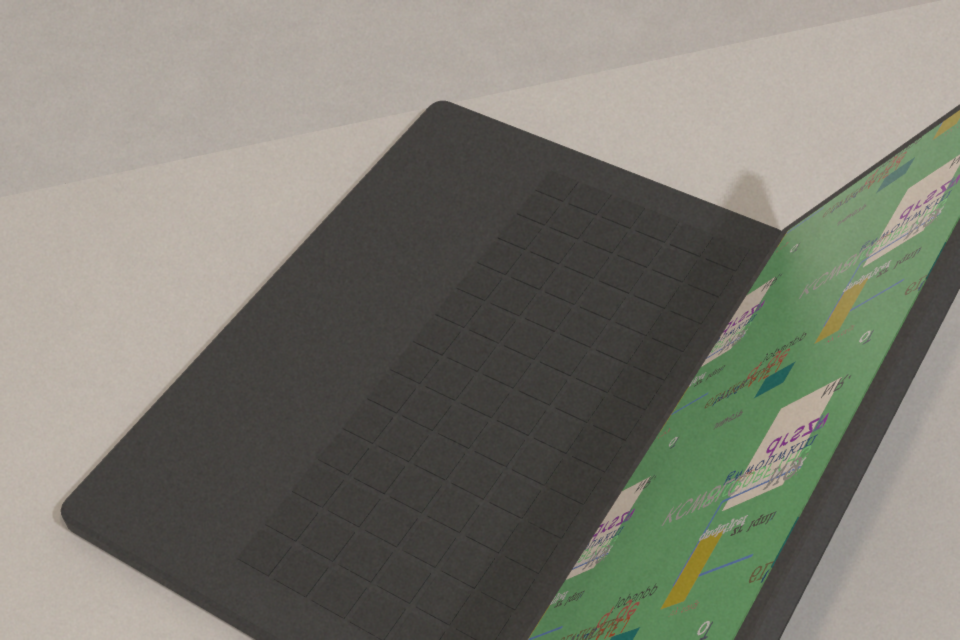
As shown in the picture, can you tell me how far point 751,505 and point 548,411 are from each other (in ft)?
0.617

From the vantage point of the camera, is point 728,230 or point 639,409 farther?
point 728,230

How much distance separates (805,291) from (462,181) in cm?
21.2

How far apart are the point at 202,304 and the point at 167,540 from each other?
0.462 ft

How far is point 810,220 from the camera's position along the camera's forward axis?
2.109 ft

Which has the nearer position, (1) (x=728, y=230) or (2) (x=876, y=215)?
(2) (x=876, y=215)

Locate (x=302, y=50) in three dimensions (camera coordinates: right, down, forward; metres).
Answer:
(-0.258, -0.391, 1.999)

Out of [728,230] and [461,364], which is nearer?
[461,364]

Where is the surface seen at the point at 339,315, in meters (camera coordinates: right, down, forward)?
(-0.067, -0.002, 0.653)

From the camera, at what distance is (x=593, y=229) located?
68.2 cm

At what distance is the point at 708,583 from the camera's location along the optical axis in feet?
1.367

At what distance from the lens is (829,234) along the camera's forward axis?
0.595 metres

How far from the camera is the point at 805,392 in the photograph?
0.470 meters

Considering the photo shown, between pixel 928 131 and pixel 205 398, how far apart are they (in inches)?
13.30

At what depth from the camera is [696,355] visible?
0.631m

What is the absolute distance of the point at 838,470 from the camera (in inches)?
15.66

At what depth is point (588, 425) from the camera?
60.8 centimetres

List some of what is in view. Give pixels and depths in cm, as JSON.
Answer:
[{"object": "laptop", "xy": [537, 401], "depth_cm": 61.7}]
